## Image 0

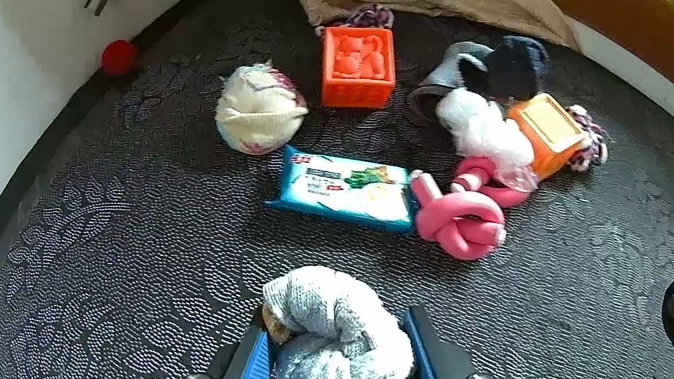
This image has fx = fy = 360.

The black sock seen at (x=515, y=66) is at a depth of 230 mm.
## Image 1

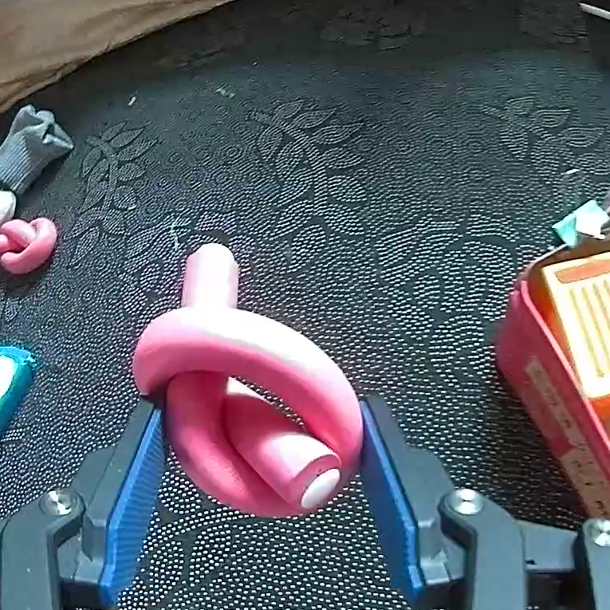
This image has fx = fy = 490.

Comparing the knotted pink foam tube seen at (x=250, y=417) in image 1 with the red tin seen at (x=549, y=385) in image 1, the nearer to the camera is the knotted pink foam tube.
